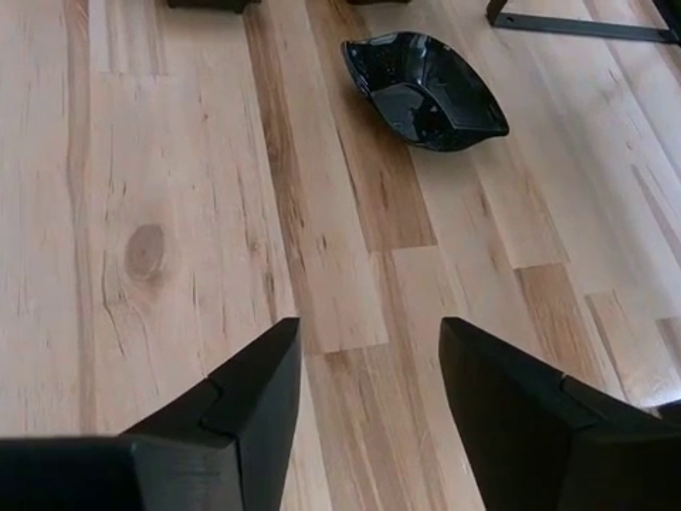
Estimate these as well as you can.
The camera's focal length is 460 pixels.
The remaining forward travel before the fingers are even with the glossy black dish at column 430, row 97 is 206 mm.
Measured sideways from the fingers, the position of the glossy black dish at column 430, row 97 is 49 mm right.
